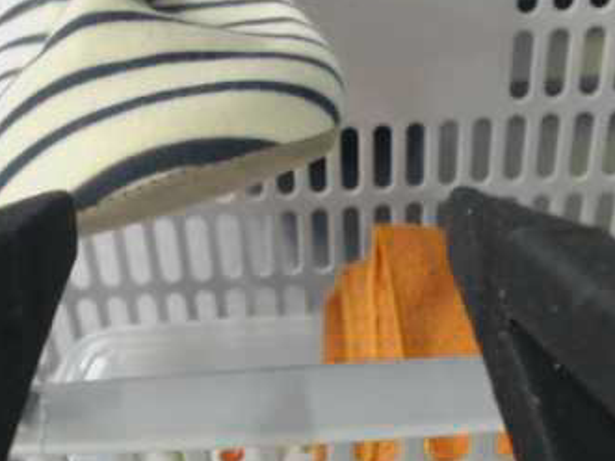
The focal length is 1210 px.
- What's the camera depth reading for pixel [277, 456], in cm?
- 26.6 cm, roughly.
- What's farther from the viewpoint: pixel [565, 255] or pixel [385, 105]?
- I think pixel [385, 105].
- What distance separates the basket seen at [580, 45] from the camera, in cm?
- 49.8 cm or so.
- i need the depth for the folded orange cloth seen at [394, 305]
Use cm.
- The camera is 45.3 cm from the folded orange cloth seen at [394, 305].
- For this image, is pixel [411, 268] less than 68 cm away from the camera? True or false?
- True.
